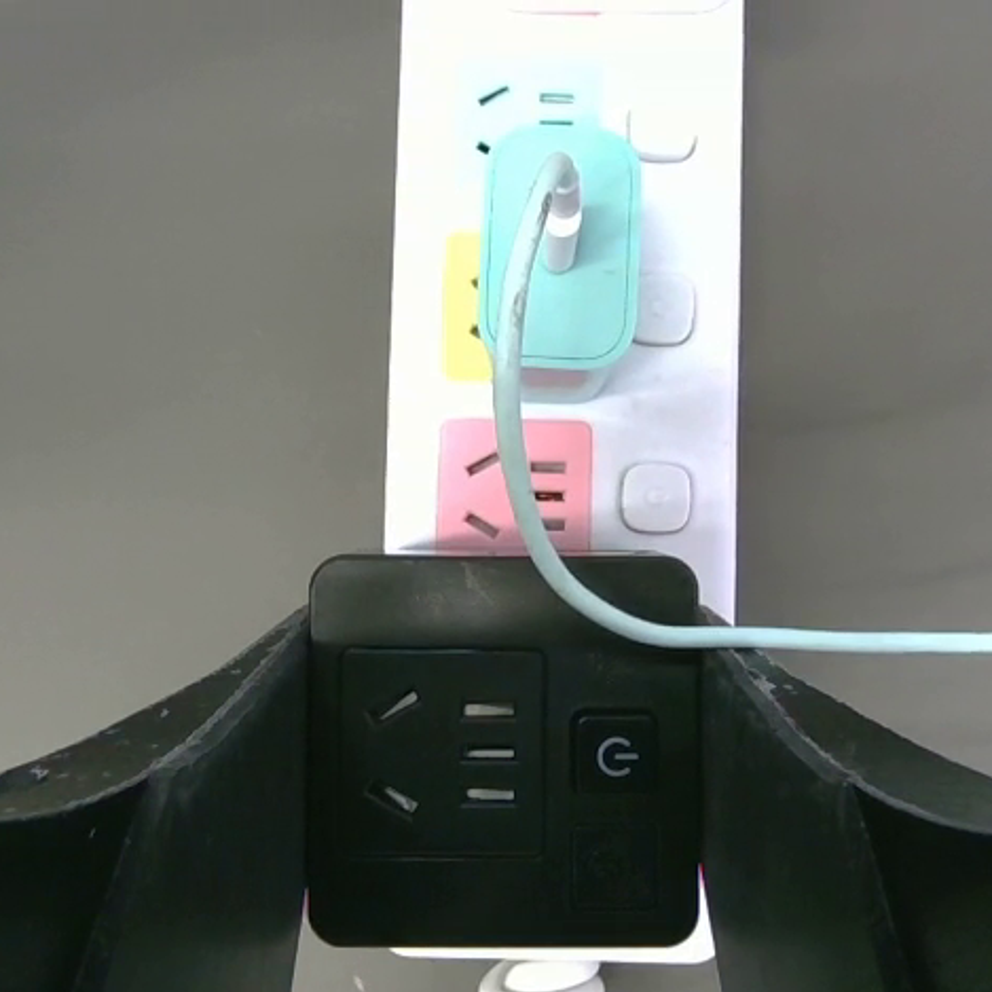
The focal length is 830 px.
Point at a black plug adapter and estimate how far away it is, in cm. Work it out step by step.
Position in the image: (504, 760)
Endpoints: (503, 559), (503, 946)
Apparent span = 946 - 559 = 387 px
True span ~ 5.9 cm
Depth = focal length * true span / apparent span = 830 * 5.9 / 387 = 12.7 cm
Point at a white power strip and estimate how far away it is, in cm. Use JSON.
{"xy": [650, 68], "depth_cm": 18.2}
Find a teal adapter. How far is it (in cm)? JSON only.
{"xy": [580, 307], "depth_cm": 14.1}
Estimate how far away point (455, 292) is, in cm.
18.0
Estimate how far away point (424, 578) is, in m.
0.13
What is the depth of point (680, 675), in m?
0.12
